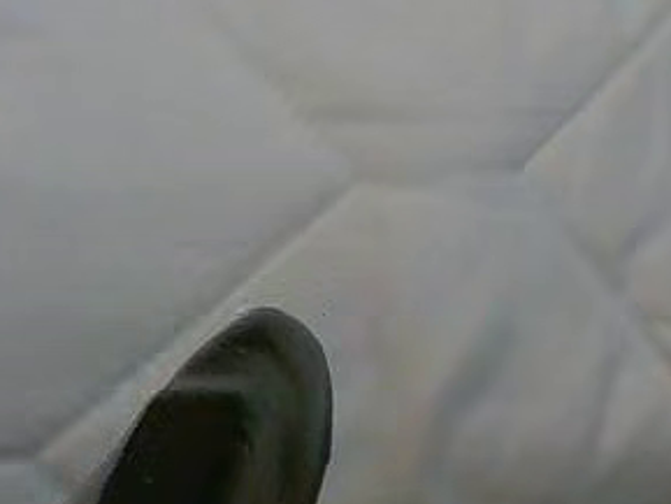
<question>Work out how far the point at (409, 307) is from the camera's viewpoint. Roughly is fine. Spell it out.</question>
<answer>twenty centimetres</answer>
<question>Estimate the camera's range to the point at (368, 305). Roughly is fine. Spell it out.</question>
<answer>twenty centimetres</answer>
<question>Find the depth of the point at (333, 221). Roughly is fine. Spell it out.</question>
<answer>twenty centimetres</answer>
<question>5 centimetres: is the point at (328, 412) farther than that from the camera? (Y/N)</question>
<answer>Y</answer>
